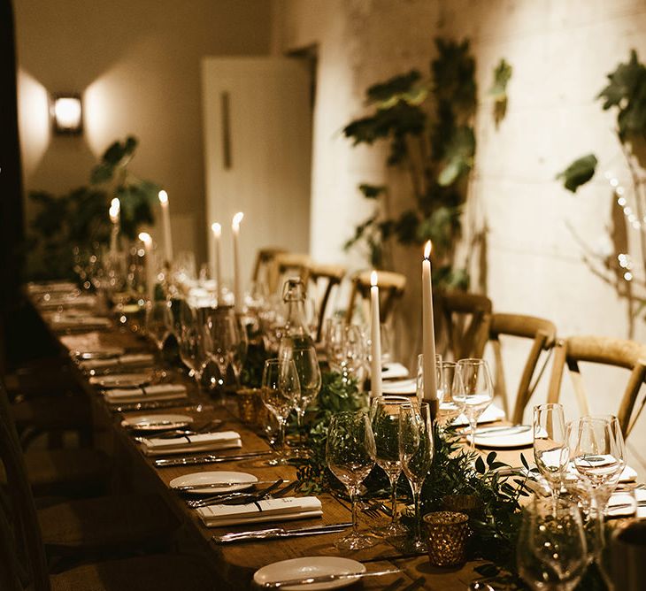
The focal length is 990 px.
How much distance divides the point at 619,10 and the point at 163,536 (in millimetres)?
2568

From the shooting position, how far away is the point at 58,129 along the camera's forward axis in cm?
777

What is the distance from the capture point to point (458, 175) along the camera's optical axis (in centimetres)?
509

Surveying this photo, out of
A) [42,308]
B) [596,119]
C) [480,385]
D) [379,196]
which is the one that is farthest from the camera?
[379,196]

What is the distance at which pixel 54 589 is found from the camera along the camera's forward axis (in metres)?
2.21

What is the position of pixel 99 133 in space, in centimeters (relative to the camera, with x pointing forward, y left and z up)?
(793, 178, 130)

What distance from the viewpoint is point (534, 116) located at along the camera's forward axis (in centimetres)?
441

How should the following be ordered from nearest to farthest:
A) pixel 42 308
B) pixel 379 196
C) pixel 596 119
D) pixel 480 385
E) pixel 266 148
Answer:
pixel 480 385
pixel 596 119
pixel 42 308
pixel 379 196
pixel 266 148

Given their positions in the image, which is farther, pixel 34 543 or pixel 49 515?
pixel 49 515

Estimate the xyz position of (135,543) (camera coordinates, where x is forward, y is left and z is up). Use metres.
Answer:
(2.54, 0.48, -0.63)

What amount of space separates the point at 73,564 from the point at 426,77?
12.2 ft

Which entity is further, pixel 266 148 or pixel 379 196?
pixel 266 148

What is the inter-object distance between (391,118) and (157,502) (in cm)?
312

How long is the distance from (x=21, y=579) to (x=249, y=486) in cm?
67

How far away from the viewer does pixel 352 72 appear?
258 inches

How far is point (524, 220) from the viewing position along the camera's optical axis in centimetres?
456

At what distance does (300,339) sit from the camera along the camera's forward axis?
2.37m

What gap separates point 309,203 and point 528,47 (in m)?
3.54

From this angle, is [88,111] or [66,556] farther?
[88,111]

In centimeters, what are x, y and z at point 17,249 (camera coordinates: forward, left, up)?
(738, 227, 34)

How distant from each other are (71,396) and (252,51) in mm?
4772

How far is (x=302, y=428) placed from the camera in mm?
2305

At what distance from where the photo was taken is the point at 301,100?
7.60 meters
